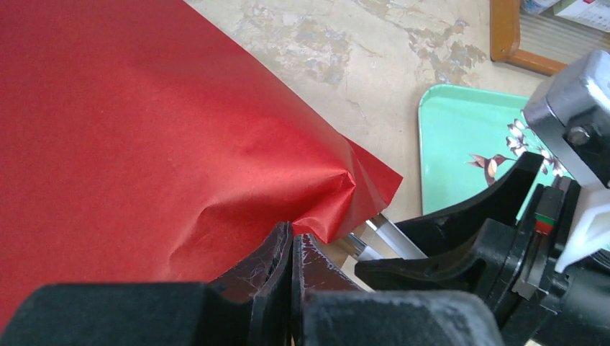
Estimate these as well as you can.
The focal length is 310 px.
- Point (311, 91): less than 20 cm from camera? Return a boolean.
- false
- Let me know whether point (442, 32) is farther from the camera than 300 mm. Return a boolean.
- true
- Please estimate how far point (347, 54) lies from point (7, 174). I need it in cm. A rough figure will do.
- Best guess: 36 cm.
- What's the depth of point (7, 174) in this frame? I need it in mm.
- Estimated at 240 mm.
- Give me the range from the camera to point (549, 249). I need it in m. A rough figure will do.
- It's 0.13 m away.
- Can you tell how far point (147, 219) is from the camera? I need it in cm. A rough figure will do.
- 24 cm.
